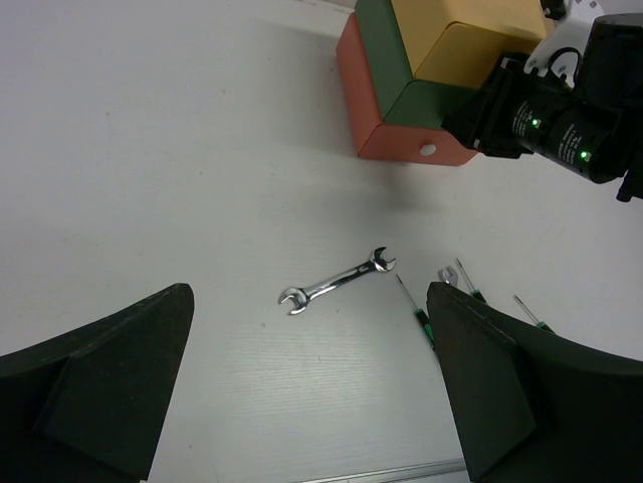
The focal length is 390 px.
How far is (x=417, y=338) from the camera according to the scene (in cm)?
45.2

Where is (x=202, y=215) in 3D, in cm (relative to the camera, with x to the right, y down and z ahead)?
(-12.9, -3.3, 41.7)

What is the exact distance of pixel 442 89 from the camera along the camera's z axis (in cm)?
42.5

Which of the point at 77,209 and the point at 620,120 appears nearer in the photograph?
the point at 620,120

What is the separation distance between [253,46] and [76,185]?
0.299m

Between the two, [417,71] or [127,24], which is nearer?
[417,71]

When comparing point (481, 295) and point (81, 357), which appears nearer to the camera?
point (81, 357)

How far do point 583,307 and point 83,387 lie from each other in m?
0.645

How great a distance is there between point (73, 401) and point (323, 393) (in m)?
0.336

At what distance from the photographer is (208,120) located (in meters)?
0.464

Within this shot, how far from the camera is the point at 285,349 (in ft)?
1.296

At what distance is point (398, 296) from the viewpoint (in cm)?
46.5

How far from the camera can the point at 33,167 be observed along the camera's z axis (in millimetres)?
375

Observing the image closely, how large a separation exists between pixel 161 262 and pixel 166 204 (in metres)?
0.063

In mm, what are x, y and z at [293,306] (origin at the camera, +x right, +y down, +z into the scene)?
(-32, 62, 415)

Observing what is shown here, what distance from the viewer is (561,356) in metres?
0.075

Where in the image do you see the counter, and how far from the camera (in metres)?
[151,151], 0.424 metres

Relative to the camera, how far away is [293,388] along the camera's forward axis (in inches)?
15.10
